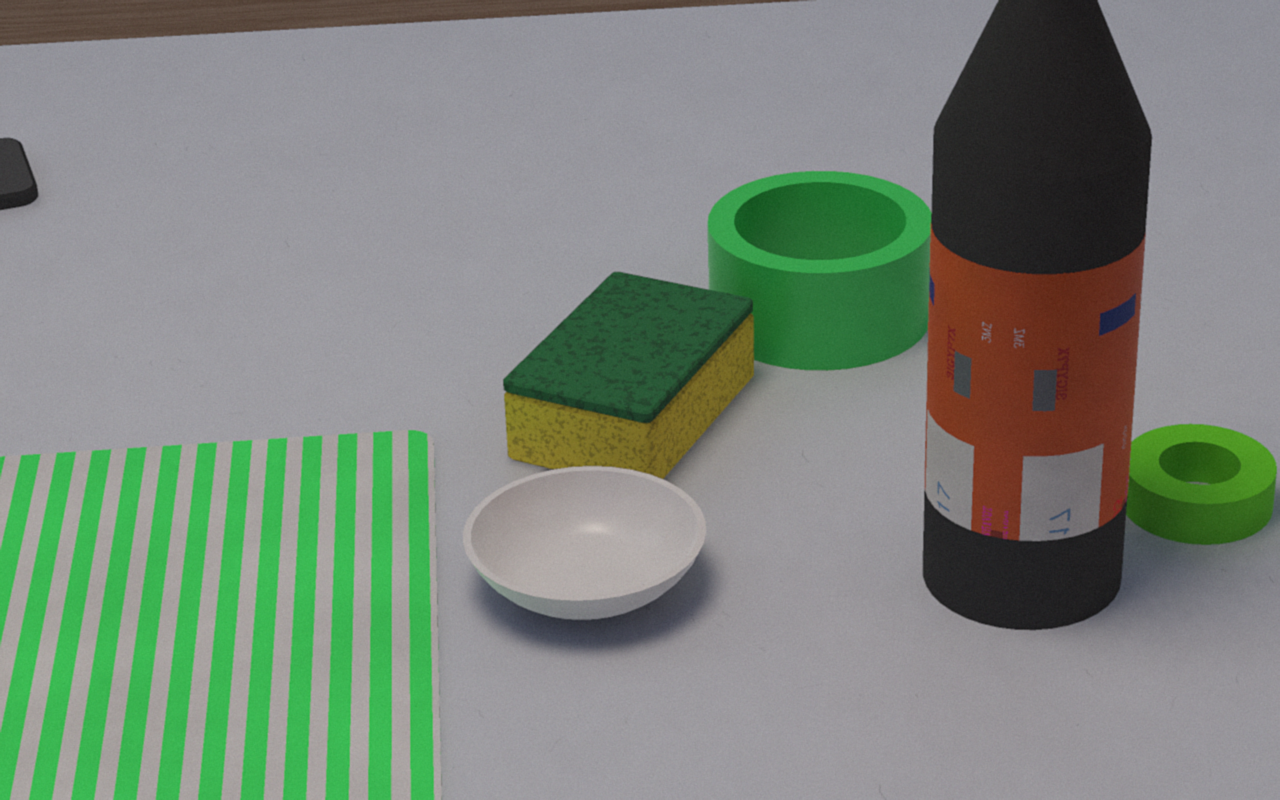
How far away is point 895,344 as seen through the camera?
1.210m

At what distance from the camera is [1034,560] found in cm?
101.8

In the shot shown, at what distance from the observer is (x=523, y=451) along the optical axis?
3.744 feet

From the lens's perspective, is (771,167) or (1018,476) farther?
(771,167)

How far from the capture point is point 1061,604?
102.9 cm

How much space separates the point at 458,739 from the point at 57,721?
0.479 feet

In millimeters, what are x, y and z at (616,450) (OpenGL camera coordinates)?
(-9, -20, -1119)

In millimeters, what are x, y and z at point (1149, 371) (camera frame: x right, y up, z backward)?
(219, 12, -1195)

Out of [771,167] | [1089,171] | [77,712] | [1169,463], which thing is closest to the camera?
[1089,171]

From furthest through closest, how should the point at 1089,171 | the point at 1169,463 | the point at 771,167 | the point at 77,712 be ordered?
the point at 771,167
the point at 1169,463
the point at 77,712
the point at 1089,171

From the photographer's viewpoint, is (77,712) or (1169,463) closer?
(77,712)

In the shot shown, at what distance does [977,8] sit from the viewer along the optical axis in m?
1.545

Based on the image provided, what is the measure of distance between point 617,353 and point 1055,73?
0.273m

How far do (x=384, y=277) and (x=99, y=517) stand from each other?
0.226 meters

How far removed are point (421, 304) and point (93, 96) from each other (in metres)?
0.309

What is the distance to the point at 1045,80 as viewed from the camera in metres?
0.935

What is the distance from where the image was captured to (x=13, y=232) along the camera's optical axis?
1.343m

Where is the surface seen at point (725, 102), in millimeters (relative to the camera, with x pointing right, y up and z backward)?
(45, 155, -1447)

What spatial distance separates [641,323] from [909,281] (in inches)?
4.83

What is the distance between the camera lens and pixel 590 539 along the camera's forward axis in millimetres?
1088

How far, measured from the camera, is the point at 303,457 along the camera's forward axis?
115.2 cm

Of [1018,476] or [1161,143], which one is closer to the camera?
[1018,476]

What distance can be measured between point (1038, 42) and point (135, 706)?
1.310 ft
